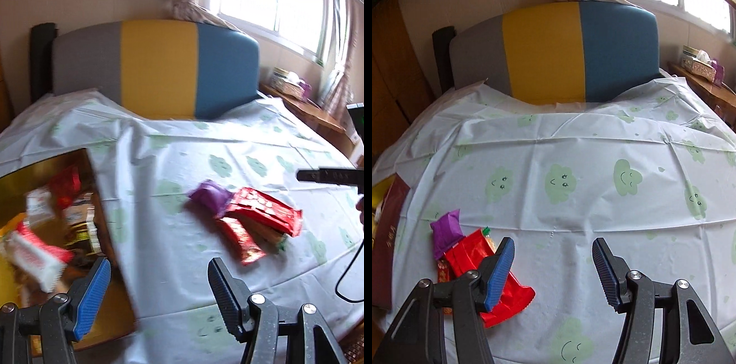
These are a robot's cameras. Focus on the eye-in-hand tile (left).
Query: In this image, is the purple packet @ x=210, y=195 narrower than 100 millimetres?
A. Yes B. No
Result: A. Yes
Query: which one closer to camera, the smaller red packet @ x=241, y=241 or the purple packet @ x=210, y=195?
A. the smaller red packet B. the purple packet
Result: A. the smaller red packet
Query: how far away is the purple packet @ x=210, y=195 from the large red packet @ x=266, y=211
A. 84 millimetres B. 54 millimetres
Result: A. 84 millimetres
